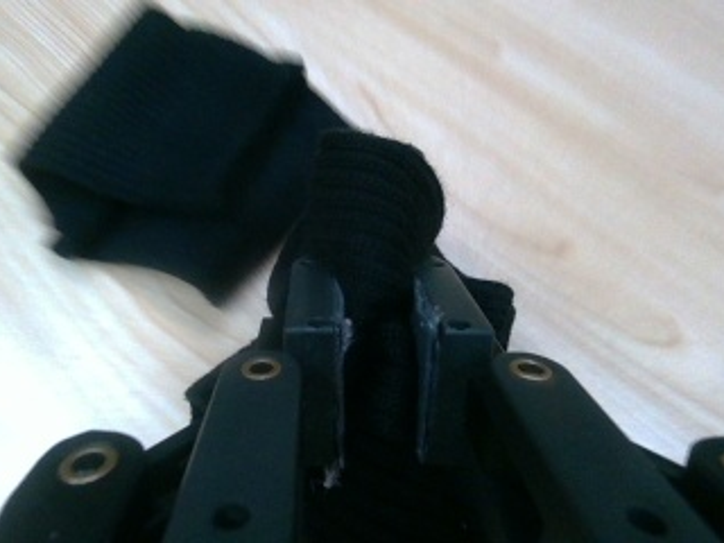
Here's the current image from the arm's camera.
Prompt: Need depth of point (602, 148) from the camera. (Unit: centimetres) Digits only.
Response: 19.6

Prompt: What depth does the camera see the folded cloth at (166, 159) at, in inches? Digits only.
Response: 5.8

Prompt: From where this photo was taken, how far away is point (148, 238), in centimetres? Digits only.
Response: 14.5

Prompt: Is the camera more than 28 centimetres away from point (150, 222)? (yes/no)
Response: no

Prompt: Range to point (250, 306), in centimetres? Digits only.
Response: 15.4

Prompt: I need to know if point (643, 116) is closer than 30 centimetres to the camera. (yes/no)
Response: yes

